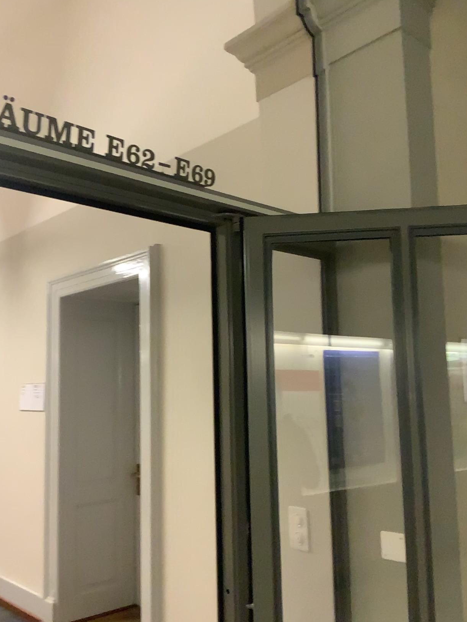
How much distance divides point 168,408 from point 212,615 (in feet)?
3.59

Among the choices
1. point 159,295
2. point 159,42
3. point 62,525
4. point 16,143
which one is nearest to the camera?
point 16,143

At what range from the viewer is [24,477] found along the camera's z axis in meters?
4.57

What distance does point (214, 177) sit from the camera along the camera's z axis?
3.23 metres

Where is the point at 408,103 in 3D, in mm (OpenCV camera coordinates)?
(543, -649, 1938)

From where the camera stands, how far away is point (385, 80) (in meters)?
2.00

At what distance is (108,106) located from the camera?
4.25 metres

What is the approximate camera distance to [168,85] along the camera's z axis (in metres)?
3.69

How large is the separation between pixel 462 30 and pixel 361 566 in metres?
1.92

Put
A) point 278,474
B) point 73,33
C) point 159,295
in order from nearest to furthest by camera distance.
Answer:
1. point 278,474
2. point 159,295
3. point 73,33

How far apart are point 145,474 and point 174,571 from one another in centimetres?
54

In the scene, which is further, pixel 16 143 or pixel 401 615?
pixel 401 615

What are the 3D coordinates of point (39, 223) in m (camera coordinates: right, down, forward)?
(-1.55, -0.69, 4.87)

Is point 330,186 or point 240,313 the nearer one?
point 240,313

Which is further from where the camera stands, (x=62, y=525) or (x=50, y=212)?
(x=50, y=212)

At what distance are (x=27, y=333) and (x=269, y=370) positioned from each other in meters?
3.52

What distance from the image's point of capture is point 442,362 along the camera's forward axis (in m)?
1.91

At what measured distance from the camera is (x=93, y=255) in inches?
165

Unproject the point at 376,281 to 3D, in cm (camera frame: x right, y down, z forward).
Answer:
(47, -10, 201)

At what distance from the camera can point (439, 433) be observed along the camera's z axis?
188cm

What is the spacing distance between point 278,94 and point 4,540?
4030 millimetres

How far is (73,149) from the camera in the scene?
1.42 metres

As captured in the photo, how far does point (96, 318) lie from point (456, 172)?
10.4ft
